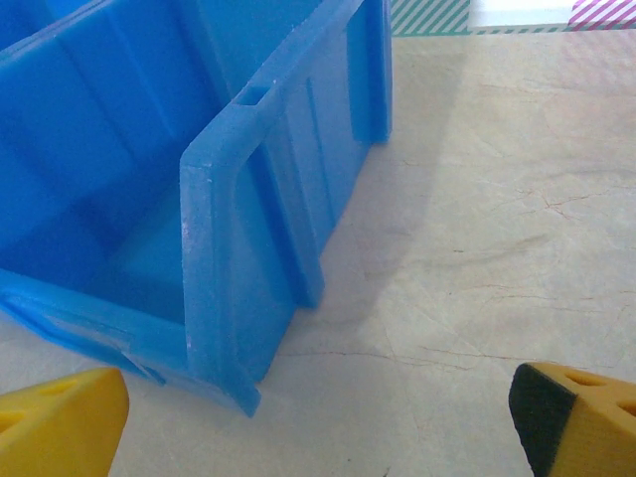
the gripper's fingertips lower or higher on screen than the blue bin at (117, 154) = lower
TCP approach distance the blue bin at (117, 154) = 16cm
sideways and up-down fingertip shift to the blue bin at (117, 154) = 12cm to the left and 2cm up
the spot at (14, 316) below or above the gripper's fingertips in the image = above
